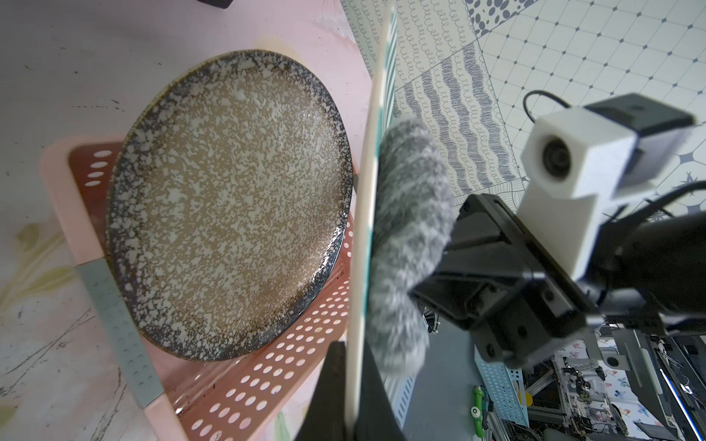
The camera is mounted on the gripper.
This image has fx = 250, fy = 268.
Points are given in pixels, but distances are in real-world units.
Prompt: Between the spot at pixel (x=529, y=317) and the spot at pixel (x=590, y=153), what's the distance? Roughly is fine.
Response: Approximately 9 cm.

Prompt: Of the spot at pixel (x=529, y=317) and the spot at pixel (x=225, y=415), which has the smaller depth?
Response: The spot at pixel (x=529, y=317) is nearer.

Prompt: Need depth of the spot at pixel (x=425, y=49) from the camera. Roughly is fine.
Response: The depth is 66 cm.

